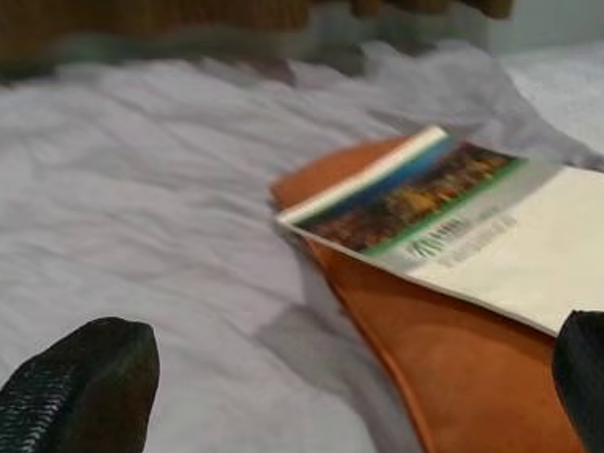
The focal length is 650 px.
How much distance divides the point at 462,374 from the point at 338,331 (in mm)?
194

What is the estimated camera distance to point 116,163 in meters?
0.789

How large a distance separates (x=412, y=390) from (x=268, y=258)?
0.917ft

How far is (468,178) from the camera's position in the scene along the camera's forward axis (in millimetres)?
530

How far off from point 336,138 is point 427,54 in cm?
34.8

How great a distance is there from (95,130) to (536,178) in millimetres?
578

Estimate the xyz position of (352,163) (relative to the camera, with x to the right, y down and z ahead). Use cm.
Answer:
(5.0, -6.0, 63.6)

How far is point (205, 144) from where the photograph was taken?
845 mm

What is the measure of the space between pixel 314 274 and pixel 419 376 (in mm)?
242

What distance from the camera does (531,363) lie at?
1.124ft

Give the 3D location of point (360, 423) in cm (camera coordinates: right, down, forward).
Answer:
(4.2, 14.3, 45.2)

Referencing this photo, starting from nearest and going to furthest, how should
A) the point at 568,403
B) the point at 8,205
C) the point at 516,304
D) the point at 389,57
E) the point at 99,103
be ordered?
1. the point at 568,403
2. the point at 516,304
3. the point at 8,205
4. the point at 99,103
5. the point at 389,57

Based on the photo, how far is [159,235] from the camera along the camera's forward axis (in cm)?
66.6

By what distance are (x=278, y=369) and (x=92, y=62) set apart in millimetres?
716

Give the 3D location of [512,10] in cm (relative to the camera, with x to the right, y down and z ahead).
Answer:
(36.3, -37.1, 112.5)

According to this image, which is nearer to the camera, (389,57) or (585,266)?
(585,266)

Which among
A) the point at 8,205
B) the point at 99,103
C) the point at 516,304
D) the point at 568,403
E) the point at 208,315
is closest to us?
the point at 568,403

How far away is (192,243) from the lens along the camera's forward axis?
2.143ft

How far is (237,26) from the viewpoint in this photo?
0.994 metres

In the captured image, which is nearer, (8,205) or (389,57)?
(8,205)

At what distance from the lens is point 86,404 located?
7.1cm

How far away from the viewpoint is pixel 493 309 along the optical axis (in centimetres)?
36.7
